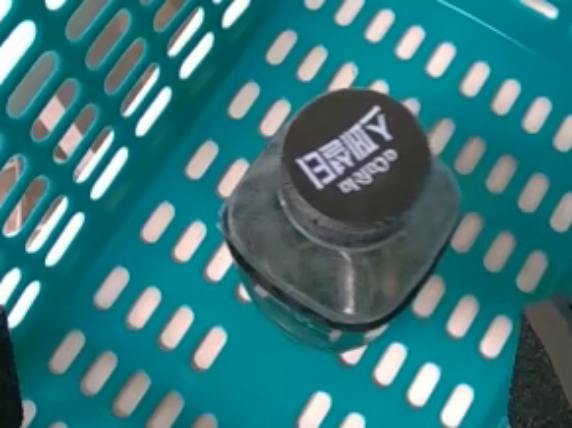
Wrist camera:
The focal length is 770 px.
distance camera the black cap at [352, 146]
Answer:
Approx. 198 mm.
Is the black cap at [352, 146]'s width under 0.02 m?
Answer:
No.
